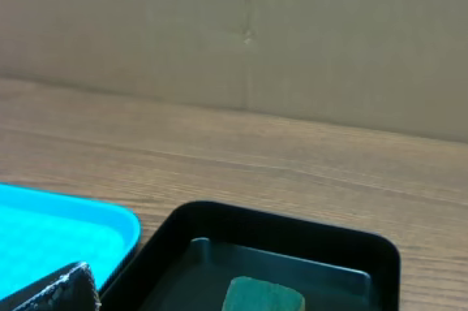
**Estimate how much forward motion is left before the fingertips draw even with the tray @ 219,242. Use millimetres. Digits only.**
226

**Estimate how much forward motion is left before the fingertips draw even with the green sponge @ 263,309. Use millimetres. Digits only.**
133

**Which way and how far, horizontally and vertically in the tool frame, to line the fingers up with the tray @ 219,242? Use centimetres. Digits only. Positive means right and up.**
(-6.9, -17.4)

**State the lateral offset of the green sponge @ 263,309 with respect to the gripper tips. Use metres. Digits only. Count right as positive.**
-0.022

